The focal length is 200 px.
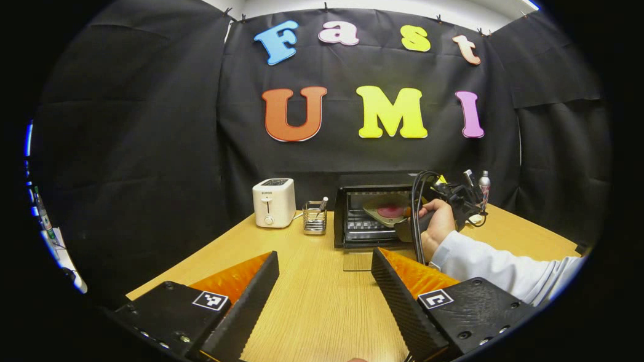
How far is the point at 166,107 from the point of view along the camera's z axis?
1.715 feet

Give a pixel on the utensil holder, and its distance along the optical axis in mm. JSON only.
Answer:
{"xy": [314, 218], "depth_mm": 592}

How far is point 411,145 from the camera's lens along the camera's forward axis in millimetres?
805

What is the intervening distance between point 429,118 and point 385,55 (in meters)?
0.42

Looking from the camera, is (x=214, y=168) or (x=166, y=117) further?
(x=214, y=168)

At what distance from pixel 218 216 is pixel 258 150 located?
0.40 meters

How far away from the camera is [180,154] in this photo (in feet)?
2.04

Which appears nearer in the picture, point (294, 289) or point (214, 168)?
point (294, 289)

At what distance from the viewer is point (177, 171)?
61.8 centimetres

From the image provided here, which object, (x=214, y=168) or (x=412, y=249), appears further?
(x=214, y=168)

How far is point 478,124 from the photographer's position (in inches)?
28.23

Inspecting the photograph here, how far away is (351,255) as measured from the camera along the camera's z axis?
433 millimetres

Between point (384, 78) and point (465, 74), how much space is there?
1.611 feet

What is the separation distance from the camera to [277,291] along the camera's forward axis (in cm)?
30.6

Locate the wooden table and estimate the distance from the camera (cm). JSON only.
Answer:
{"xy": [316, 301], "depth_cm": 28.1}

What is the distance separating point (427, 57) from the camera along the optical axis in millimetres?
723

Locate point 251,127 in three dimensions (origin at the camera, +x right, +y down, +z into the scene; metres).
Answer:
(-0.321, -0.272, 0.824)

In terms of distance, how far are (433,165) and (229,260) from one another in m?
0.88

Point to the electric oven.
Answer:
(373, 215)

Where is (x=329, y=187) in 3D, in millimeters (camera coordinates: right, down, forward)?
(35, 31, 857)
